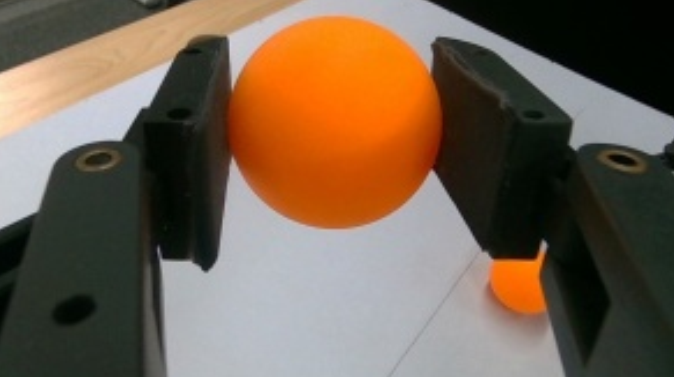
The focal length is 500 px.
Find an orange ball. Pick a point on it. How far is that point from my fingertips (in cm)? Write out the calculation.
Where the fingertips would meet: at (320, 101), depth: about 10.8 cm
Orange ball: at (334, 116), depth: about 9.7 cm
Ahead = object depth - fingertip depth = 9.7 - 10.8 = -1.1 cm
Right of the fingertips: about 0.2 cm
Down from the fingertips: about 0.3 cm
Distance = sqrt(ahead^2 + right^2 + down^2) = sqrt((-1.1)^2 + 0.2^2 + 0.3^2) = 1.2 cm
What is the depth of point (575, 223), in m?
0.08
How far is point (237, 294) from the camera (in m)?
0.30
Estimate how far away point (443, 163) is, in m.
0.11
